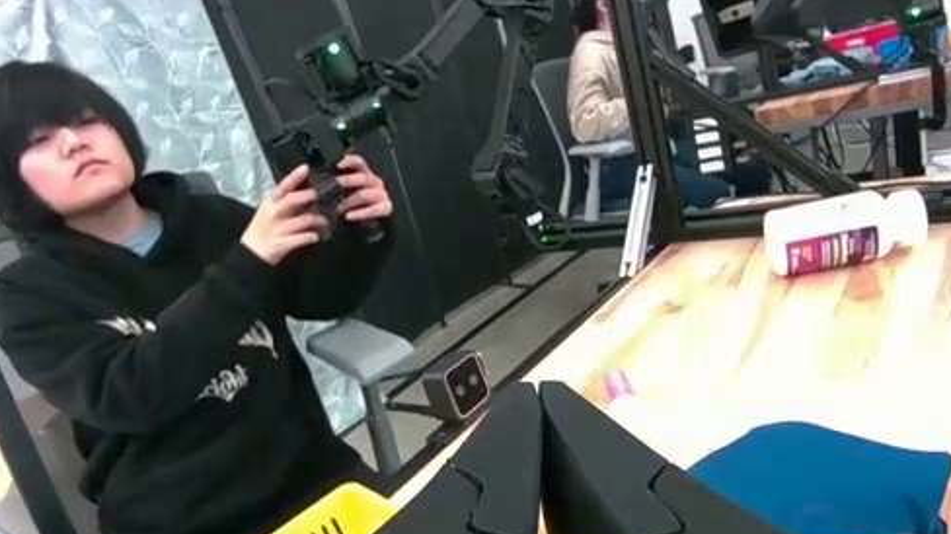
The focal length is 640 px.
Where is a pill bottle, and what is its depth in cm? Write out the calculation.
Position in the image: (835, 232)
Opposite edges: (839, 197), (852, 264)
Apparent size = √((852 − 839)² + (264 − 197)²) = 68 px
True size ≈ 6.5 cm
Depth = focal length × true size ÷ apparent size = 640 × 6.5 ÷ 68 = 61.2 cm
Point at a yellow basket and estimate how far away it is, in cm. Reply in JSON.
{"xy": [349, 511], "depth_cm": 37.7}
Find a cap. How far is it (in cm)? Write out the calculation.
Position in the image: (905, 203)
Opposite edges: (901, 192), (916, 244)
Apparent size = √((916 − 901)² + (244 − 192)²) = 54 px
True size ≈ 5.1 cm
Depth = focal length × true size ÷ apparent size = 640 × 5.1 ÷ 54 = 60.4 cm
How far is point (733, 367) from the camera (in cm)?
50.3
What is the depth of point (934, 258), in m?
0.576
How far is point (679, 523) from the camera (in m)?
0.061
